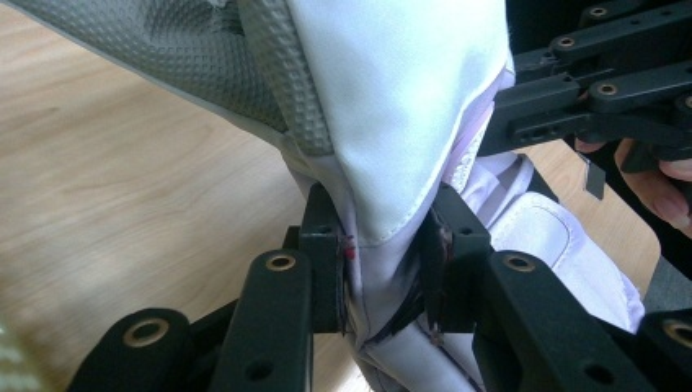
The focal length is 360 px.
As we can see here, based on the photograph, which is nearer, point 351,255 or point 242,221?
point 351,255

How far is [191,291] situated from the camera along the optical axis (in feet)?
0.686

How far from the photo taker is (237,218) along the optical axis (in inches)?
9.34

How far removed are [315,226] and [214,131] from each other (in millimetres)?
210

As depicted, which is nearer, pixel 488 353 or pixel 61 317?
pixel 488 353

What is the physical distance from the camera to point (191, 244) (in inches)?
8.68

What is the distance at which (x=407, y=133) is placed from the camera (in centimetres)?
7.4

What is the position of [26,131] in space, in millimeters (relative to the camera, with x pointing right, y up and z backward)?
(-199, 40, -219)

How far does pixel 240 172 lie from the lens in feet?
0.829

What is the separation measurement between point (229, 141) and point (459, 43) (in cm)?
21.7

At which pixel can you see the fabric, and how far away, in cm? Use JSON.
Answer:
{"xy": [384, 138], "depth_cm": 7.2}

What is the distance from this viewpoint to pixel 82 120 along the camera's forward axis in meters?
0.233

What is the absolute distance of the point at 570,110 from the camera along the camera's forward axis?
0.121 m

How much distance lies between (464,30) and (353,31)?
2.6cm

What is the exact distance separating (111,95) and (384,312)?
0.255 meters

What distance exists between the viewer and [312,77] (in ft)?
0.220

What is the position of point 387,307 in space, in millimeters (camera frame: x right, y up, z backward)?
(11, -29, -91)

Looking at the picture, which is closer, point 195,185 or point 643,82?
point 643,82
